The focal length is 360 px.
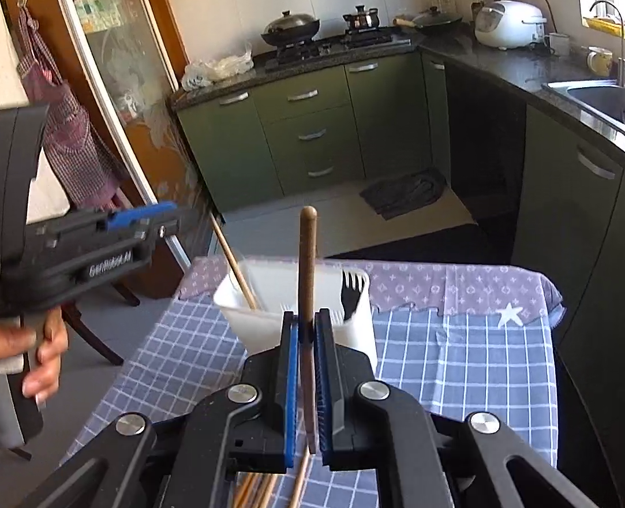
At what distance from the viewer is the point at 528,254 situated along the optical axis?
1053 millimetres

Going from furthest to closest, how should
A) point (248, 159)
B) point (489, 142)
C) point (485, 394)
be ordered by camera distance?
point (248, 159)
point (489, 142)
point (485, 394)

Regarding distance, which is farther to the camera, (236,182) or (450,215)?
(236,182)

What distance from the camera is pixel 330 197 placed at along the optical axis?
79.40 inches

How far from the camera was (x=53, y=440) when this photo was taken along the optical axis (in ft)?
3.656

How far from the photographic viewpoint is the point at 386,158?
1887 millimetres

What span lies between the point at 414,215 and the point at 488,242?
0.440m

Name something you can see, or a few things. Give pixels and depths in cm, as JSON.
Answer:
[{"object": "dark chopstick", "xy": [307, 284], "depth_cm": 11.5}]

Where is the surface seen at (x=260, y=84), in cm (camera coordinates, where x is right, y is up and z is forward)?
(-24.4, 80.5, 154.7)

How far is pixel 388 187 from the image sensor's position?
194.9 cm

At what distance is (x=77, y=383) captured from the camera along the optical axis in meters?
1.355

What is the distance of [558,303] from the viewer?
0.465m

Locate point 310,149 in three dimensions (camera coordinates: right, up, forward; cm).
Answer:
(-0.7, 54.5, 181.1)

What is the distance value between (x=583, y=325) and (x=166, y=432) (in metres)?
1.055

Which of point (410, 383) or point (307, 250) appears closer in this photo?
point (307, 250)

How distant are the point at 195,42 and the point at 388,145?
1313mm

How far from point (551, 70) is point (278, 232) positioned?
4.963 feet

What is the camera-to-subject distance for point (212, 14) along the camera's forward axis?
1701 millimetres
